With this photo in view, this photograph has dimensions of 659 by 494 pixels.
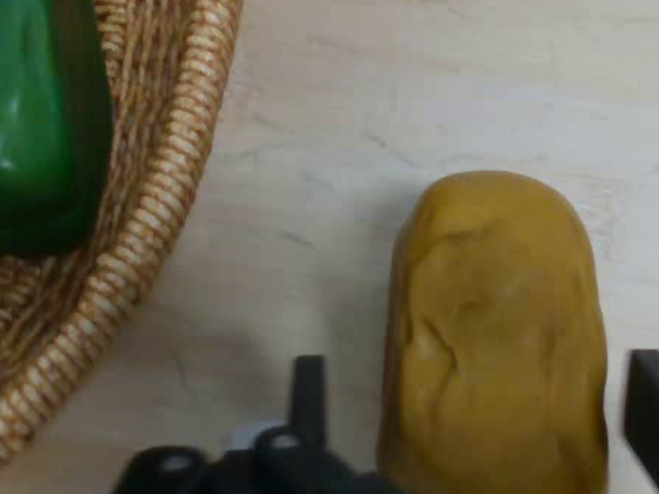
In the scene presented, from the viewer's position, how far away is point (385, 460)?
20.0cm

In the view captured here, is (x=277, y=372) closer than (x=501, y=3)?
Yes

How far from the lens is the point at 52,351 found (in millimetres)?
167

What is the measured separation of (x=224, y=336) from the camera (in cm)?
24.7

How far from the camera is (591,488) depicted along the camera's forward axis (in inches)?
7.31

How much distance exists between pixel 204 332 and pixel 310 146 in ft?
0.205

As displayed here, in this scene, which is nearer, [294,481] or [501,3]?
[294,481]

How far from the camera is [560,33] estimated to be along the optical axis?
0.270m

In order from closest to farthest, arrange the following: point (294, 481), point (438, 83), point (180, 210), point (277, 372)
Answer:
point (294, 481), point (180, 210), point (277, 372), point (438, 83)

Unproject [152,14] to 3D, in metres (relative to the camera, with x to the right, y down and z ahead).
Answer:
(-0.051, -0.067, 0.262)

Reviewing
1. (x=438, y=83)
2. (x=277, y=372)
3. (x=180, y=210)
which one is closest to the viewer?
(x=180, y=210)

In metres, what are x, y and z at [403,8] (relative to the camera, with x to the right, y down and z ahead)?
(0.022, -0.072, 0.274)

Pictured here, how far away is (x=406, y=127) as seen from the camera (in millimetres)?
263

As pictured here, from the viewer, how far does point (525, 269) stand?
0.198 m

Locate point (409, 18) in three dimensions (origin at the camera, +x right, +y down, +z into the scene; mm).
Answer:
(24, -69, 273)

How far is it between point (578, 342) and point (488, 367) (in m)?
0.020

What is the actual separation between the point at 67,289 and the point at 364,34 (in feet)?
0.377

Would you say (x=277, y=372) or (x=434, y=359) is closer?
(x=434, y=359)

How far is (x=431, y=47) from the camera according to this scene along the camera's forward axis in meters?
0.270

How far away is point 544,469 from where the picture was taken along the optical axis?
184 millimetres

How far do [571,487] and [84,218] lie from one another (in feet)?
0.430

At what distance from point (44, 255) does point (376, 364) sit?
0.093 meters

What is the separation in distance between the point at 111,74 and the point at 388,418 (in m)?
0.130
